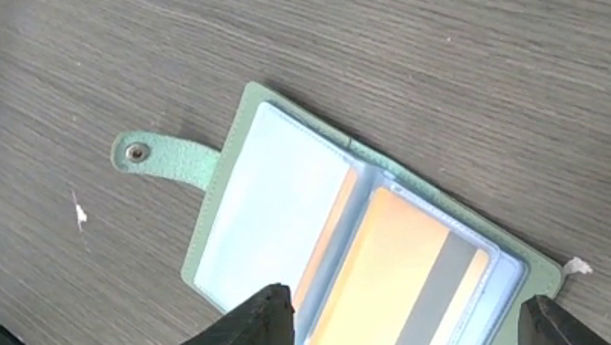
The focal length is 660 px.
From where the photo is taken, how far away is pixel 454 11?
249 millimetres

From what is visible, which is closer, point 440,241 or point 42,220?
point 440,241

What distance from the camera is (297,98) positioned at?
0.973ft

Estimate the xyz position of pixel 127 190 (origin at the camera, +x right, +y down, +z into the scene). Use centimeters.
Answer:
(-9.2, 1.0, 36.9)

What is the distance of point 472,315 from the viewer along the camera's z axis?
233 mm

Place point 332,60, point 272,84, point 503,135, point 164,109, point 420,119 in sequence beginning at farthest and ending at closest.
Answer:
point 164,109, point 272,84, point 332,60, point 420,119, point 503,135

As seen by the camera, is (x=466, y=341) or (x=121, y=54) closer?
(x=466, y=341)

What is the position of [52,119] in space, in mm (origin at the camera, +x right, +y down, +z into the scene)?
(-141, -29, 408)

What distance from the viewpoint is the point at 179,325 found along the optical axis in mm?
346

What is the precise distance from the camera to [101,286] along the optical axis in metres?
0.385

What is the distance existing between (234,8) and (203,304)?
0.466 ft

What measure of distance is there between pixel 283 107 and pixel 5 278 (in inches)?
9.98

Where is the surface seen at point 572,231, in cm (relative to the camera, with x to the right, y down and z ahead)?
(9.3, 2.0, 22.0)

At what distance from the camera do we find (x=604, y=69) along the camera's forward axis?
214mm

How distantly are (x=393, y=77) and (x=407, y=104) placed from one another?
0.51 inches

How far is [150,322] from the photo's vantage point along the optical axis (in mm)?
360

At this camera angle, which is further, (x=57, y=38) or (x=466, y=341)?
(x=57, y=38)

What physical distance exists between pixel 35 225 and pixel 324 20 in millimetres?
235

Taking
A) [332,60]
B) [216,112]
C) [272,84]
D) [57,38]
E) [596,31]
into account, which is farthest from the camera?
[57,38]

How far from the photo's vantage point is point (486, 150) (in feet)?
0.788

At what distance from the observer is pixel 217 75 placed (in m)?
0.326

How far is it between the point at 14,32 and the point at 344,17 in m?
0.238

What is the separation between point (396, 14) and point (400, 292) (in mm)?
110
